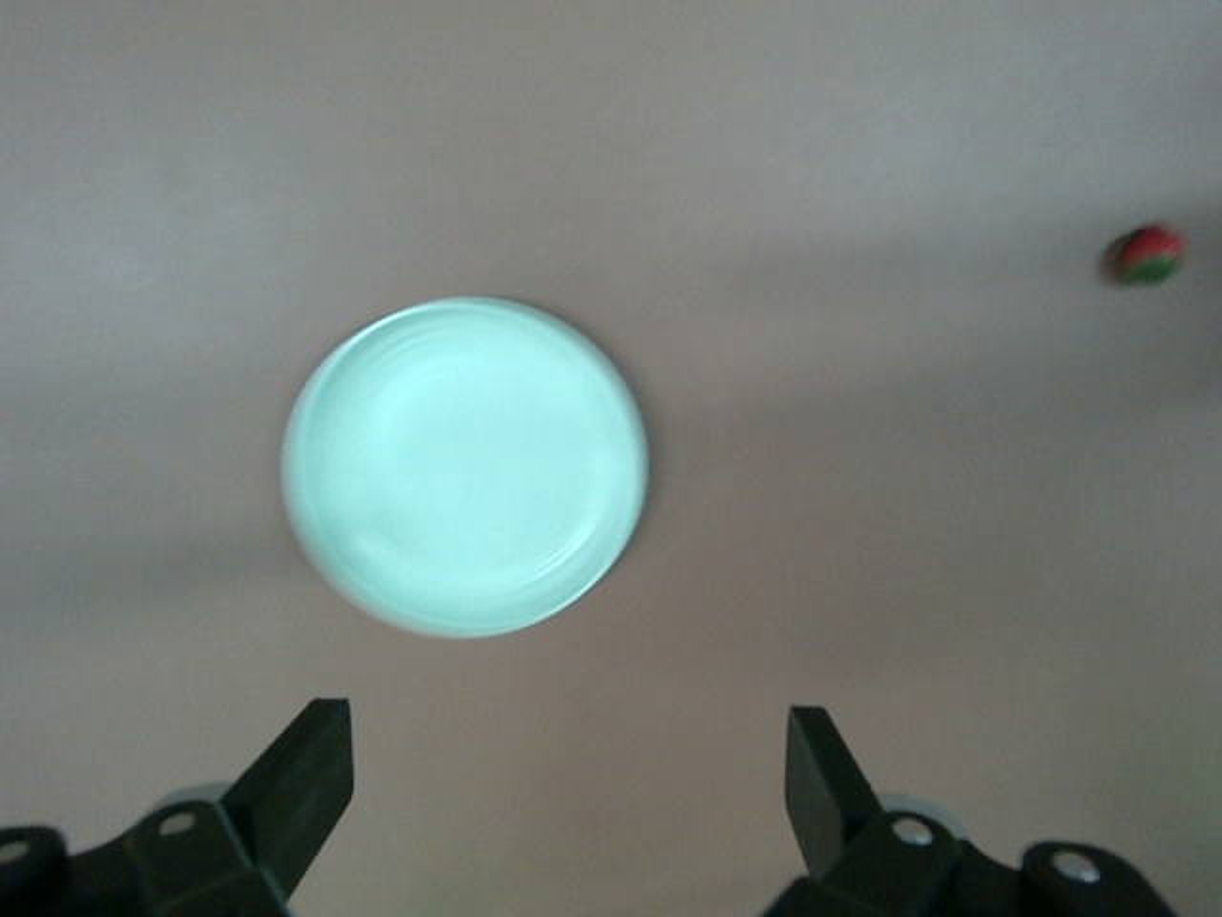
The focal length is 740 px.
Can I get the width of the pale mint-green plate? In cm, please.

20.5 cm

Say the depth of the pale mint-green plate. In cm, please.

44.3 cm

